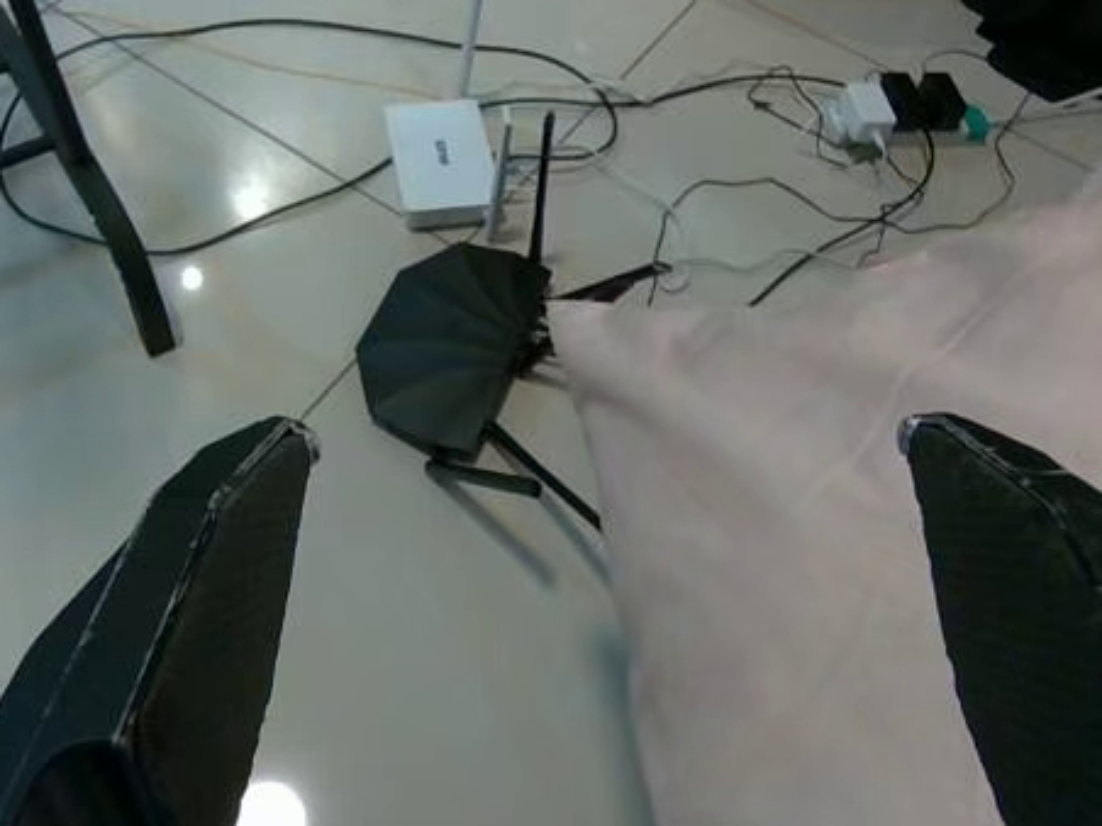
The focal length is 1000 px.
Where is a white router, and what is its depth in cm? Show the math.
Position in the image: (442, 152)
Opposite edges: (388, 108), (475, 103)
Span in the image = √((475 - 388)² + (108 - 103)²) = 87 px
Physical span ≈ 9.2 cm
Depth = focal length × physical span / span in the image = 1000 × 9.2 / 87 = 105.7 cm
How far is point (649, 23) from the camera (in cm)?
120.9
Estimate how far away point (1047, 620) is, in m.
0.082
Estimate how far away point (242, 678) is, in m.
0.085
